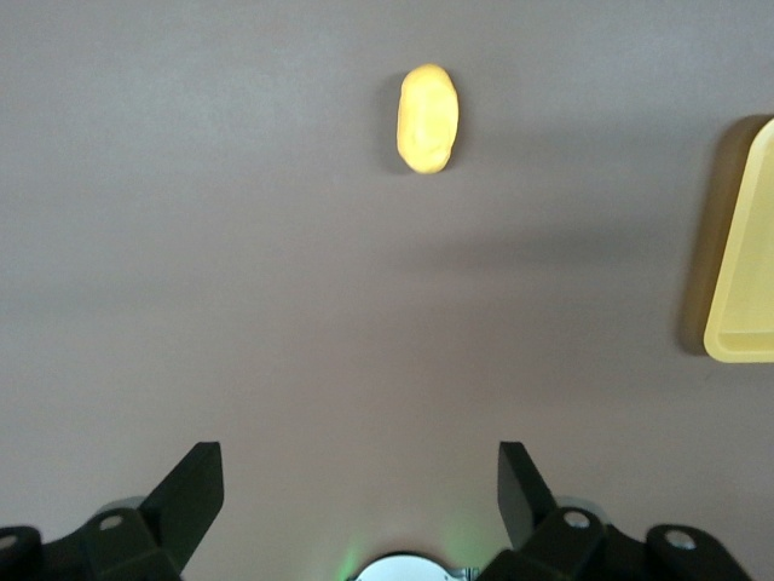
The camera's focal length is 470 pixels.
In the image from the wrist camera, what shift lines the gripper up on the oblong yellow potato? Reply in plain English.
Needs 41mm right and 195mm up to point at the oblong yellow potato.
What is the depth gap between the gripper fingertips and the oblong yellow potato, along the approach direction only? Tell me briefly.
Looks like 238mm.
